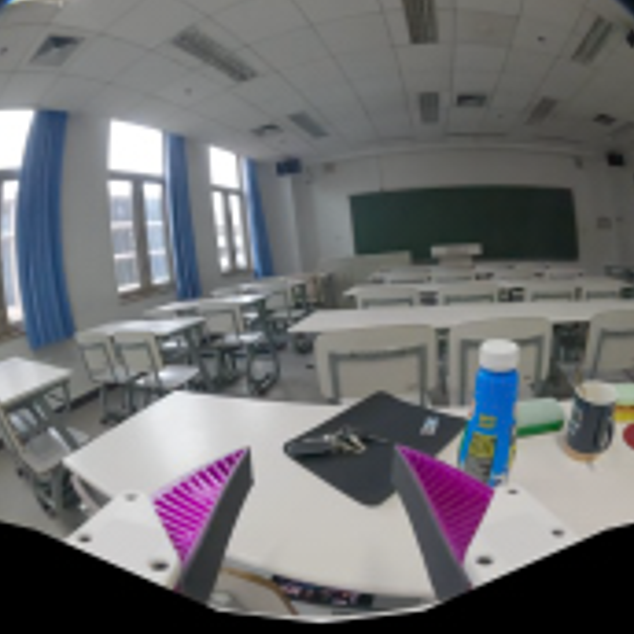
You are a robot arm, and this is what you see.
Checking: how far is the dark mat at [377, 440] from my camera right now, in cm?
about 48.4 cm
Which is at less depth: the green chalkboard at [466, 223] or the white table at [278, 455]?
the white table
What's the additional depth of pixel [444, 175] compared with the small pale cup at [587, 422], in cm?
about 497.4 cm
